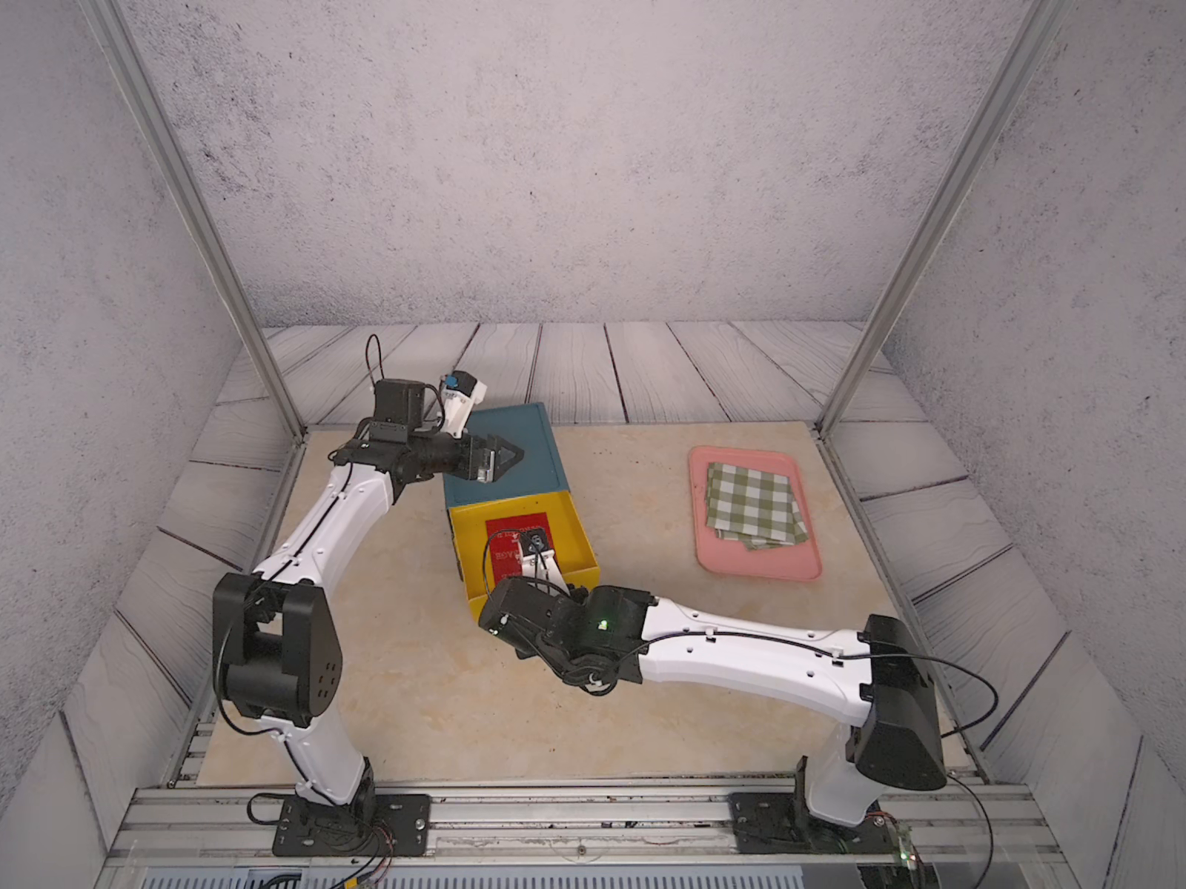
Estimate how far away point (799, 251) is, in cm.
97.3
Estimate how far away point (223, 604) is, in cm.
47.4
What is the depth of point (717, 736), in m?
0.82
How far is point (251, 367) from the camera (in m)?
1.11
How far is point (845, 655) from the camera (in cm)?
44.4
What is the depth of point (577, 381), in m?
1.19
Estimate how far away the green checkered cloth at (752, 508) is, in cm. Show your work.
Opposite edges: (703, 501), (801, 514)
Real size ~ 18.3 cm
Size in the image = sqrt((801 - 703)**2 + (514 - 501)**2) = 99 px
Focal length ~ 560 px
Depth = focal length * real size / size in the image = 560 * 18.3 / 99 = 103.5 cm
